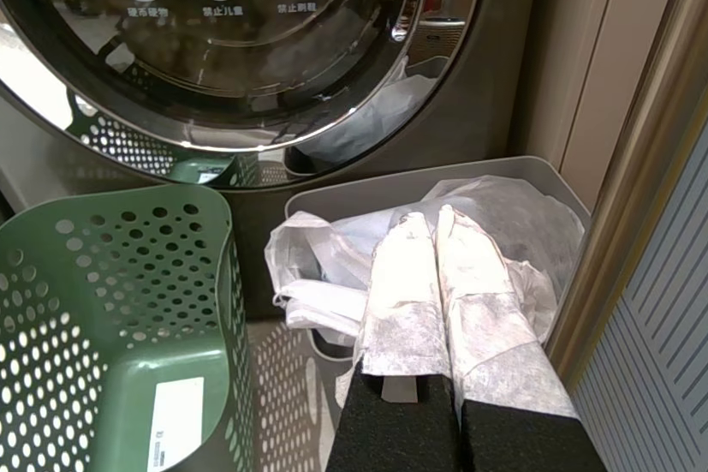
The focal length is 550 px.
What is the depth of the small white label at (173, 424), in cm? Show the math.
Real size ~ 7.3 cm
Endpoints: (152, 424), (201, 426)
Apparent size = sqrt((201 - 152)**2 + (426 - 424)**2) = 49 px
Depth = focal length * real size / apparent size = 550 * 7.3 / 49 = 81.9 cm
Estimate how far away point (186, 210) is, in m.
0.71
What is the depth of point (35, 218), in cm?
67.0
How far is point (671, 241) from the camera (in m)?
0.35
